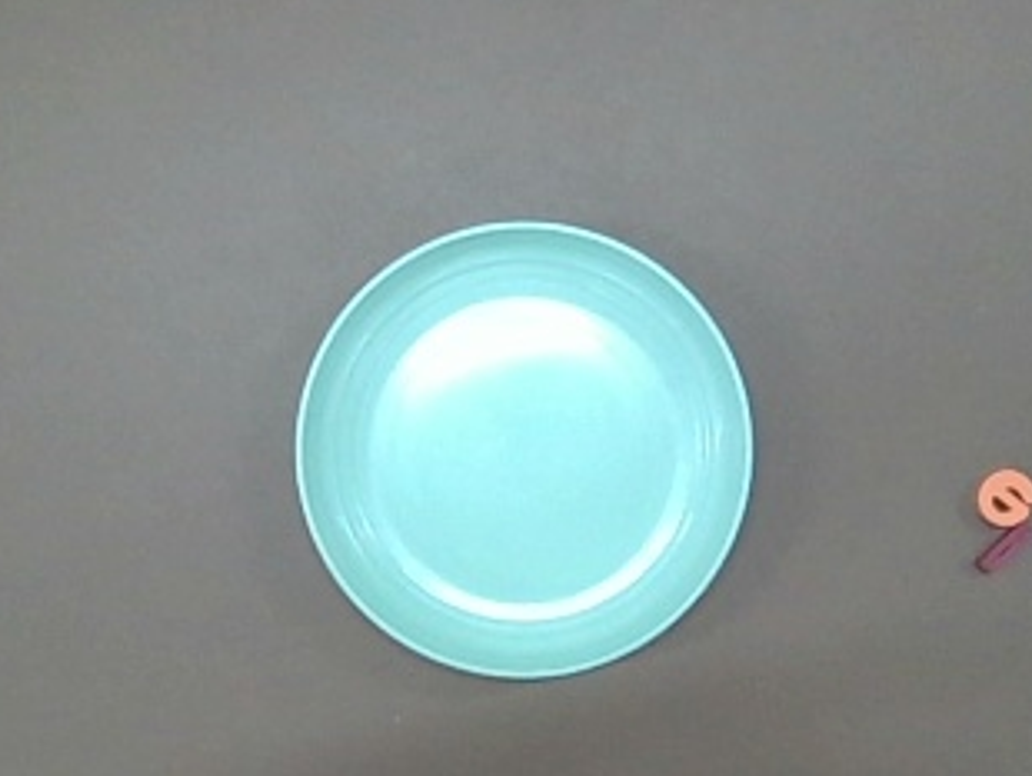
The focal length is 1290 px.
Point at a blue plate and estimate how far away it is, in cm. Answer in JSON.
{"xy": [524, 414], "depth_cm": 57.9}
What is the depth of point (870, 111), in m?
0.571
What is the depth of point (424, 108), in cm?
57.4
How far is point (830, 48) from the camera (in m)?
0.569
